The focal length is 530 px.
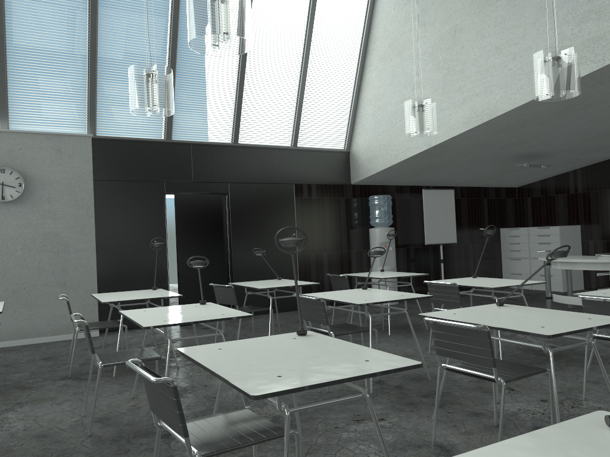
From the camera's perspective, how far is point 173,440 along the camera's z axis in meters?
3.09

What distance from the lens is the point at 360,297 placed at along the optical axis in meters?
4.17

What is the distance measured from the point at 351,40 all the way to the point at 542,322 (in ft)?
21.2

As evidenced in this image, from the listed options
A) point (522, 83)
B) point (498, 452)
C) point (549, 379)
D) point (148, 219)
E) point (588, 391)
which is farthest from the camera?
point (148, 219)

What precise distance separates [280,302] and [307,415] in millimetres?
4664

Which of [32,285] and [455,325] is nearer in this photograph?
[455,325]

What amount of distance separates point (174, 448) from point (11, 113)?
5.15m

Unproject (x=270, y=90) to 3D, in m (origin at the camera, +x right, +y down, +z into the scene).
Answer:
(-0.51, -2.06, 7.86)

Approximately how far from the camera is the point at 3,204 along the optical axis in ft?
20.2

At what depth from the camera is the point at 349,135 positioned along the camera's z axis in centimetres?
869

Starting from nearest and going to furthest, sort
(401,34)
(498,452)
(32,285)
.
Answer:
(498,452)
(32,285)
(401,34)

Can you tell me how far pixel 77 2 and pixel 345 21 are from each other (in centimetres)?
380

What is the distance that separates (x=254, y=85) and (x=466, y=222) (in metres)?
4.84

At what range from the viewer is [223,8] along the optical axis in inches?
113

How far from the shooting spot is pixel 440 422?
10.5 ft

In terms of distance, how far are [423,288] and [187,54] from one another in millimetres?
5530

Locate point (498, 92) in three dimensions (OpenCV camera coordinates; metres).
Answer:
(2.24, -1.57, 6.11)

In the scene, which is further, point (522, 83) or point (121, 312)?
point (522, 83)

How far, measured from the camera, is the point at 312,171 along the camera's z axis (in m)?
8.41

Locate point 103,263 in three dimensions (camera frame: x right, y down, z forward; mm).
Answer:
(-2615, 460, 6851)

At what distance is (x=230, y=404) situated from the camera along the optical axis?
3687 millimetres

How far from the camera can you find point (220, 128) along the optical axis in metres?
7.64
